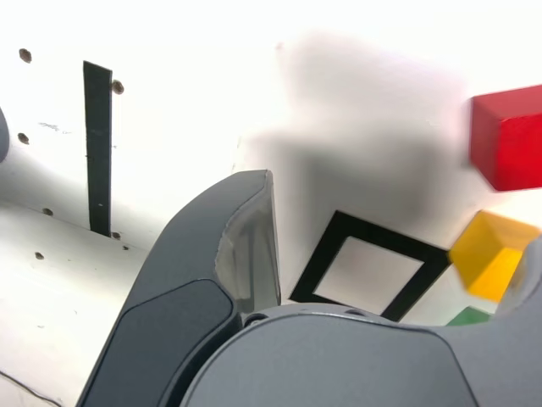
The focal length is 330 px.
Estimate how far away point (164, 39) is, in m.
0.195
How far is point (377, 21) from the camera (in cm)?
17.1
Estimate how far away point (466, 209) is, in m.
0.219
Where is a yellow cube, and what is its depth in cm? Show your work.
Location: (486, 253)
Edge pixels: (466, 289), (508, 219)
Span in pixels = sqrt((508 - 466)^2 + (289 - 219)^2) = 82 px
Physical span ≈ 5.4 cm
Distance from the camera = focal length * physical span / span in pixels = 330 * 5.4 / 82 = 21.7 cm
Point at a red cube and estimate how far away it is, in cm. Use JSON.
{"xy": [505, 153], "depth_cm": 15.7}
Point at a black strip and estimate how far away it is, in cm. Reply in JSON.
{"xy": [96, 75], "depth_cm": 21.4}
